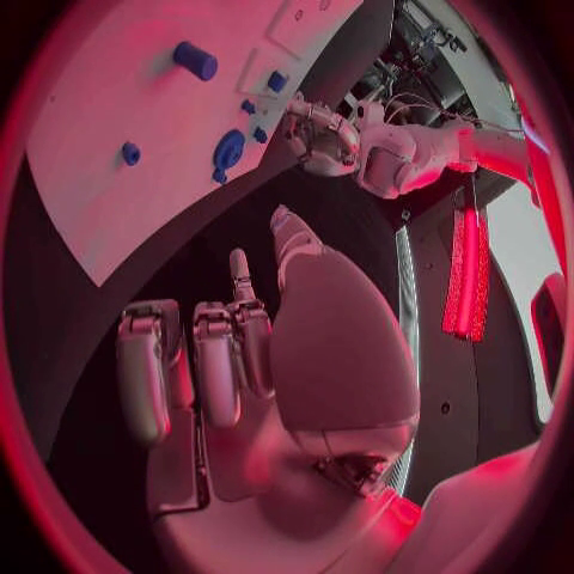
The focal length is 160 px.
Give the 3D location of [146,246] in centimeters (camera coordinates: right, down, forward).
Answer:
(-22.1, -5.2, 20.4)

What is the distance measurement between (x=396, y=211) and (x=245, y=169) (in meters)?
2.65

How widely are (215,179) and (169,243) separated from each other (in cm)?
13.4

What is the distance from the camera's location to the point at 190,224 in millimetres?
299

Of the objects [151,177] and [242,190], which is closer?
[151,177]

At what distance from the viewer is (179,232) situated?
0.920 feet

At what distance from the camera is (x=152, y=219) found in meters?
0.17

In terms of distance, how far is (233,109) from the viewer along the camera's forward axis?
0.532 feet

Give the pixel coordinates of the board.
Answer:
[108,144]

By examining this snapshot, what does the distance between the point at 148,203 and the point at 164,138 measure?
7.3 centimetres

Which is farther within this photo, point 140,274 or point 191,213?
point 191,213

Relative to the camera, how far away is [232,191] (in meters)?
0.38

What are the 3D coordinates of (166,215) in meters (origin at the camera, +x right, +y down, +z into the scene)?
(-0.176, -0.086, 0.199)

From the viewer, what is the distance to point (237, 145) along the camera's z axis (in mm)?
210

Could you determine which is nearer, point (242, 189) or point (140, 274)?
point (140, 274)

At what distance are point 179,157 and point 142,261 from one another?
15.9cm

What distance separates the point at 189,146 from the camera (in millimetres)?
149

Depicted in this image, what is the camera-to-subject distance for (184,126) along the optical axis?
121mm

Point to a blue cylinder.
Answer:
[196,61]
